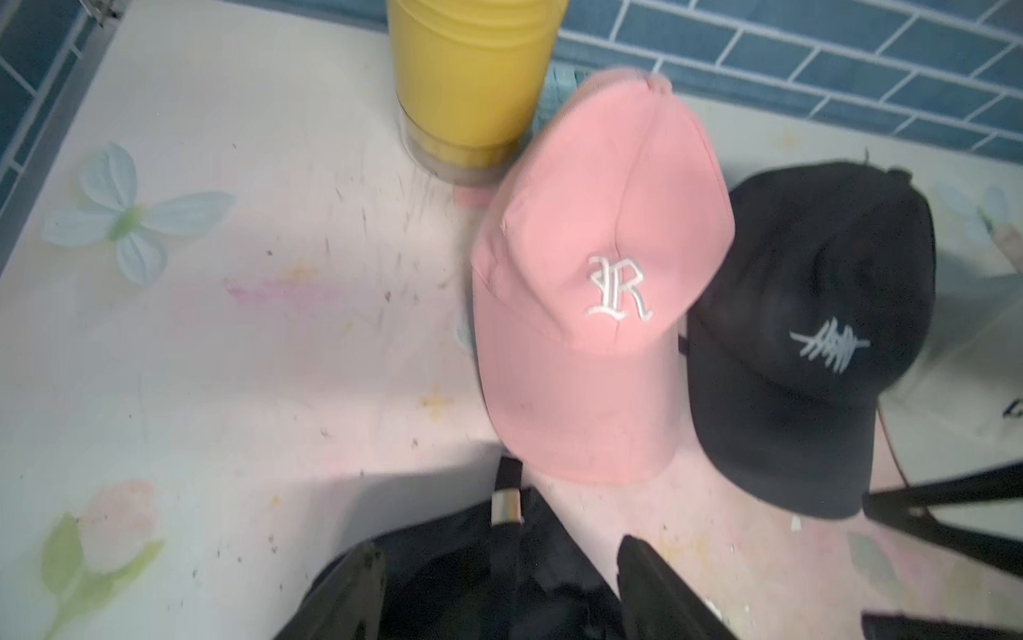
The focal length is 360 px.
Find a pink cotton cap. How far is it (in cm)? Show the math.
Pixel: (605, 236)
Endpoints: (476, 240), (695, 299)
Size in pixels = √((695 - 476)² + (299 - 240)²) = 227 px
True size ≈ 15.1 cm
Distance = focal length × true size / size in pixels = 360 × 15.1 / 227 = 23.9 cm
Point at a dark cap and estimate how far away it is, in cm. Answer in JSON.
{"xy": [811, 312], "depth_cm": 25.6}
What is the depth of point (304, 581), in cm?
21.3
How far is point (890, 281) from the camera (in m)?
0.252
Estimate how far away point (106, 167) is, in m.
0.263
